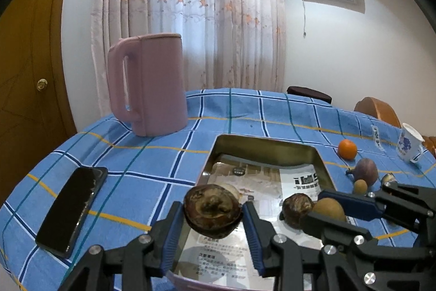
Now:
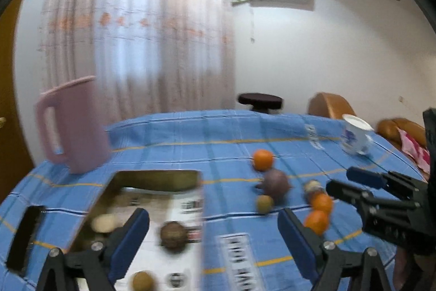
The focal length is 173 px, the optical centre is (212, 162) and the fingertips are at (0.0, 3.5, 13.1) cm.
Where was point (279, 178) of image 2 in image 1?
[372, 166]
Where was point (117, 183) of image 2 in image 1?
[219, 149]
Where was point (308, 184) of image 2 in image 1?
[386, 177]
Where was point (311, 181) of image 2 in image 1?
[388, 175]
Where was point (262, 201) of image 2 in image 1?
[360, 185]
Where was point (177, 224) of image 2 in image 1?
[307, 196]
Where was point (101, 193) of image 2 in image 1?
[208, 158]
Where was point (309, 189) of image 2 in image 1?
[388, 181]
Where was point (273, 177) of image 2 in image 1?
[367, 164]
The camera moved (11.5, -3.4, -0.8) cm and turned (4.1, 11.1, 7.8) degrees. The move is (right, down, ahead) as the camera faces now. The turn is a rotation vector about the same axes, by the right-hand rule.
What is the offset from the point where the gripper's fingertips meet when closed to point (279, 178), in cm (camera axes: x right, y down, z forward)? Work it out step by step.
Match in image 1: (372, 166)
Lens distortion: too large to triangulate
Estimated depth ≈ 23.5 cm
Right of the camera ≈ 9.7 cm
Down from the camera ≈ 2.3 cm
Offset = (right, down, depth) - fingertips = (9.7, 2.3, 23.5) - (0.0, 3.5, 13.1) = (9.7, -1.2, 10.4) cm
Would the fingertips close on that exact spot? no
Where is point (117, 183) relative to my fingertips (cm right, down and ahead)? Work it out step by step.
Match in image 1: (219, 149)
Lens distortion: too large to triangulate
Estimated depth ≈ 25.4 cm
Right of the camera ≈ -15.7 cm
Down from the camera ≈ 3.5 cm
Offset = (right, down, depth) - fingertips = (-15.7, 3.5, 25.4) - (0.0, 3.5, 13.1) = (-15.7, 0.0, 12.3) cm
Would the fingertips close on that exact spot? no
